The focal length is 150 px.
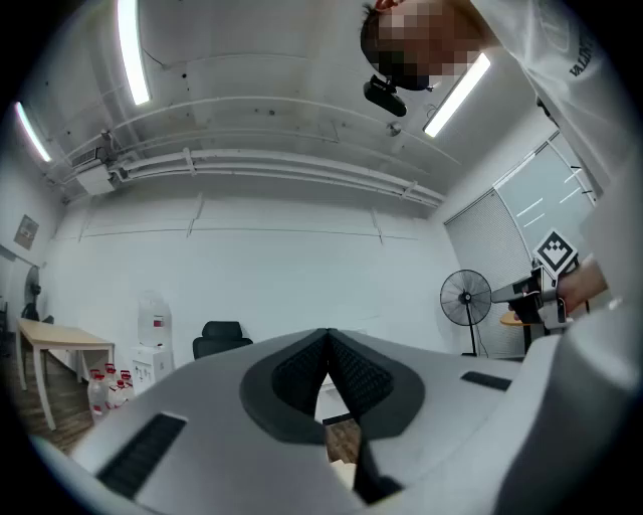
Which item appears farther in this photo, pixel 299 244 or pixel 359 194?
pixel 359 194

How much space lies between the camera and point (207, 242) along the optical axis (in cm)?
140.4

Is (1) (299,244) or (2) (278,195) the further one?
(2) (278,195)

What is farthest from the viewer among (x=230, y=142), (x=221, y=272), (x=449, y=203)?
(x=449, y=203)

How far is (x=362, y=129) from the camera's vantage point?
189.6cm

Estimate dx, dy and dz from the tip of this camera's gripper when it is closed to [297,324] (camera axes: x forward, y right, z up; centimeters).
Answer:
(124.5, -24.0, -61.4)

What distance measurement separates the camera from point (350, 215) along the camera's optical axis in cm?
208.0

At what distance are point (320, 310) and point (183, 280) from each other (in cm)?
144.1

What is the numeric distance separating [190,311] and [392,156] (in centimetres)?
358.2

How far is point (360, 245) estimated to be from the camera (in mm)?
1908

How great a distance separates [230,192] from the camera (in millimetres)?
1732

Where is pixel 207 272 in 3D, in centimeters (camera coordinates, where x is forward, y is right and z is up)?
(129.7, -115.0, -17.5)

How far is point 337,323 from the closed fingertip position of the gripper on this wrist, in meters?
1.498

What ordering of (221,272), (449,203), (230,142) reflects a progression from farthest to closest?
(449,203)
(230,142)
(221,272)

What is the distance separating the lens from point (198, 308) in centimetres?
114.6

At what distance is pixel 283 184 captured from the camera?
2009 millimetres

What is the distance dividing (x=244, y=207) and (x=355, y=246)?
1466mm

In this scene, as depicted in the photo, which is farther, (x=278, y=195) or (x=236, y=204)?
(x=278, y=195)

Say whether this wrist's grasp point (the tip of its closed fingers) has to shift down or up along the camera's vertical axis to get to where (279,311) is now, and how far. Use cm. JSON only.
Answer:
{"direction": "down", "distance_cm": 48.8}

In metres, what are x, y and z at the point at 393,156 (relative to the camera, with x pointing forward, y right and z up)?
(2.290, 1.281, 1.772)

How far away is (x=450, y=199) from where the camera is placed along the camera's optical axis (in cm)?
206.2

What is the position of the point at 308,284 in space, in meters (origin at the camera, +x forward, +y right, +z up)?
(1.539, -0.137, -0.306)

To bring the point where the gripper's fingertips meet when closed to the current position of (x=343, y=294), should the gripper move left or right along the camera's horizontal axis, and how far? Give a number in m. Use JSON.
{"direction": "right", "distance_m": 0.218}

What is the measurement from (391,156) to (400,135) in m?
0.402

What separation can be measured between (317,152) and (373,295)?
2.202 m

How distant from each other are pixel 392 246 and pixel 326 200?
1163 mm

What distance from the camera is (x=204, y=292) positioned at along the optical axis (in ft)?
3.999
